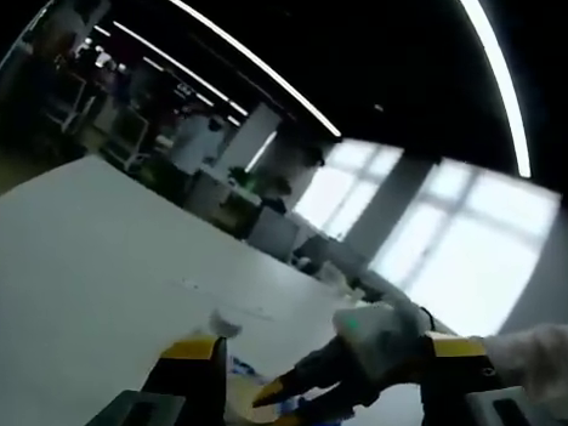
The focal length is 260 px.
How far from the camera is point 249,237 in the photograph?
2.162 m

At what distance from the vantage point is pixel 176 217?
2.995 feet

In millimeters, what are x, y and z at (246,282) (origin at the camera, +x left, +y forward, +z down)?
(121, 802, 219)

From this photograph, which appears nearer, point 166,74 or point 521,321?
point 521,321

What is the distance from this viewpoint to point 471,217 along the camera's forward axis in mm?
2248

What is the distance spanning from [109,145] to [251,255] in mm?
2209

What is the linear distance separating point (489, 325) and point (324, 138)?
4.739 m

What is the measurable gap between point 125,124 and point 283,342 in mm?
2604

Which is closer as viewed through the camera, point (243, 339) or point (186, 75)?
point (243, 339)

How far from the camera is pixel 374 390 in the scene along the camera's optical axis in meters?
0.200

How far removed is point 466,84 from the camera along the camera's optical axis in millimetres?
1934

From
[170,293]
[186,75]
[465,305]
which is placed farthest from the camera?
[186,75]

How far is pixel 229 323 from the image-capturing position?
211 mm

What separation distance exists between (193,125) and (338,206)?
8.213 ft

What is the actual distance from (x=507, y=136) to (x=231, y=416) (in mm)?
3354

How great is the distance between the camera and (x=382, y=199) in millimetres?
3379

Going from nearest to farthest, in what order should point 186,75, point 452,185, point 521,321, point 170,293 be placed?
point 170,293 < point 521,321 < point 452,185 < point 186,75

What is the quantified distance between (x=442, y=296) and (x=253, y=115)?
5.001m

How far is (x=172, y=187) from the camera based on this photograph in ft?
9.058

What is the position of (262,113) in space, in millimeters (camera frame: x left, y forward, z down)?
(518, 5511, -2237)

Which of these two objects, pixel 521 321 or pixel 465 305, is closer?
pixel 521 321

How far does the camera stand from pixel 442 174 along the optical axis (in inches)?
110.13

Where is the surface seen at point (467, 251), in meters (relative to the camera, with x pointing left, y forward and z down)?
(-1.861, 2.121, 0.377)
